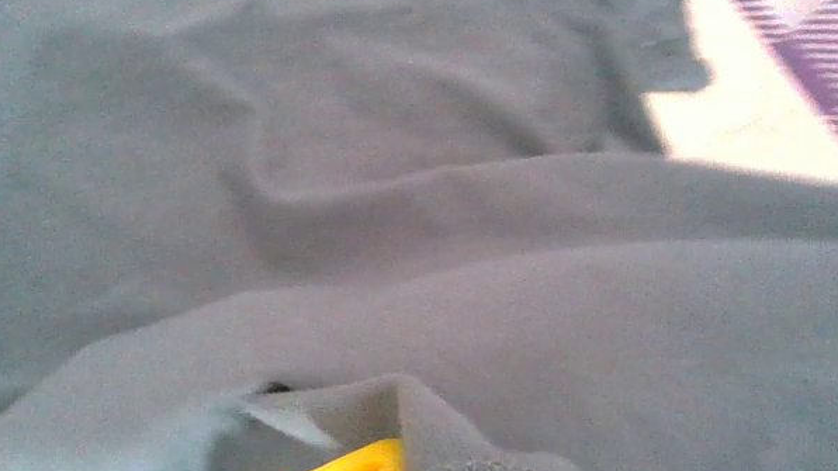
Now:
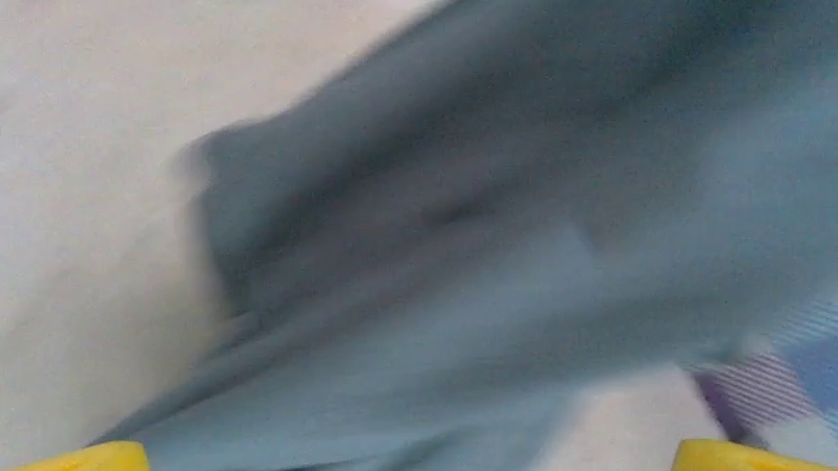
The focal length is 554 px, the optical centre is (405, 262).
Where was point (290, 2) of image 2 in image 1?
out of view
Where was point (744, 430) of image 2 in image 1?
out of view
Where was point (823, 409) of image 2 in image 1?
out of view
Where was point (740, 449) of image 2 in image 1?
on the gripper
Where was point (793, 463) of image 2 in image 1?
on the gripper
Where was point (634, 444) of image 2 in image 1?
out of view
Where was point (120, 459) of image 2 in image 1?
on the gripper
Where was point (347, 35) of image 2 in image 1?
out of view
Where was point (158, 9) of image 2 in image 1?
out of view
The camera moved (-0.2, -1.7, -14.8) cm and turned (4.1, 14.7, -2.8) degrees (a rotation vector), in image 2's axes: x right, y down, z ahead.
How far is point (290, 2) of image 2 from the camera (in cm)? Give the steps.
Same point in image 1: out of view, so can't triangulate
Depth by eye ≈ 59.1 cm
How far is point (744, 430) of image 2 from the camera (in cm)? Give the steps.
Same point in image 1: out of view, so can't triangulate
Depth by eye ≈ 71.7 cm
